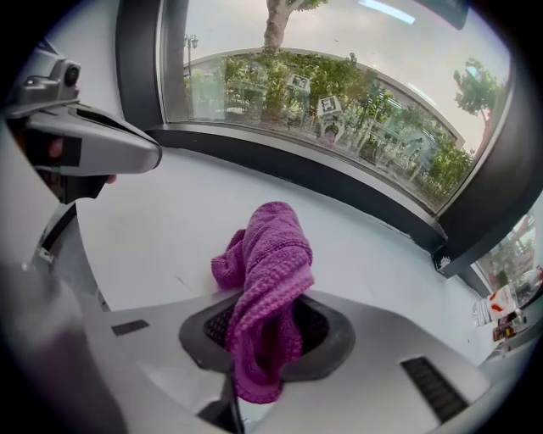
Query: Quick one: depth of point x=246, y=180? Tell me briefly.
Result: 214 mm, roughly.
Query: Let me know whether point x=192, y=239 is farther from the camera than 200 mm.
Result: Nope.
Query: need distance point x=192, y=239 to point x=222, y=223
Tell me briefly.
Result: I get 42 mm.
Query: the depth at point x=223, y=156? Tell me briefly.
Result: Estimated at 239 mm.
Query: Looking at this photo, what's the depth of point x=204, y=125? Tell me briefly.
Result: 255 mm from the camera.
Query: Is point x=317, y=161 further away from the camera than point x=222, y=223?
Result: Yep.
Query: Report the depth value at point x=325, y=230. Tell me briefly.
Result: I'd say 168 mm.
